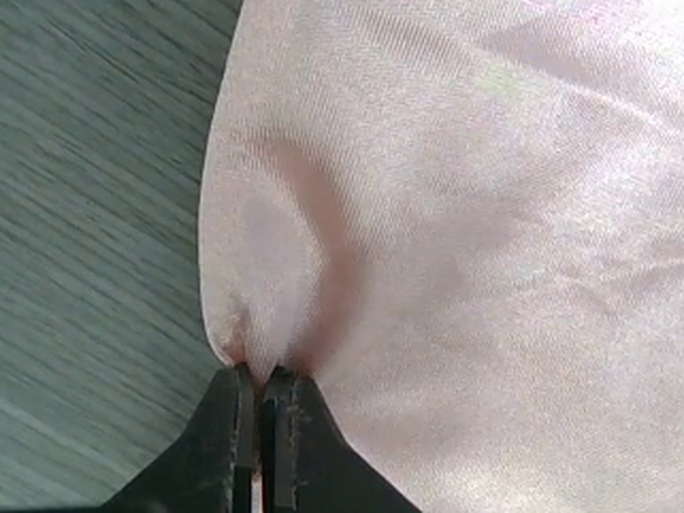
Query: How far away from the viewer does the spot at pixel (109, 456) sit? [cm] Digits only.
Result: 15.4
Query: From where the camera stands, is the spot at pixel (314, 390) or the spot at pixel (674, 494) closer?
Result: spot at pixel (314, 390)
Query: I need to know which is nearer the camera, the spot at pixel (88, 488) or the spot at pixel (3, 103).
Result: spot at pixel (3, 103)
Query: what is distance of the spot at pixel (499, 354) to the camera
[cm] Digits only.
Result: 15.0
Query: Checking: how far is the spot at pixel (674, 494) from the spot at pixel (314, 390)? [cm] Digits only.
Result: 7.7
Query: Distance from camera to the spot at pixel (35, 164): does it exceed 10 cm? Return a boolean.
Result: true
